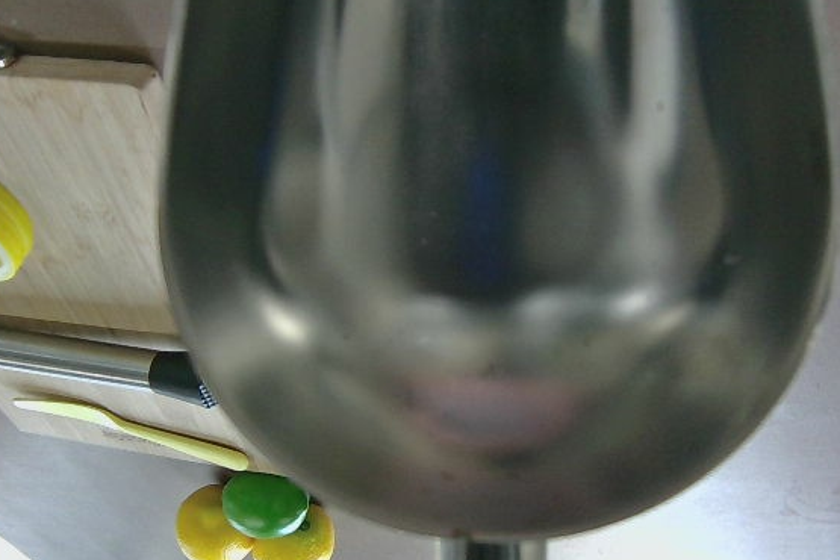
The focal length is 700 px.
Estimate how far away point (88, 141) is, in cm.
29.5
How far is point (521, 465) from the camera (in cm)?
9.1
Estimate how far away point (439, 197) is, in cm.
9.6
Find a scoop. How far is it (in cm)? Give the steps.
Location: (498, 212)
Edges: (164, 251), (828, 251)
Apparent size = 828 − 164 = 664 px
Real size ≈ 9.7 cm
Depth = focal length × real size / apparent size = 700 × 9.7 / 664 = 10.2 cm
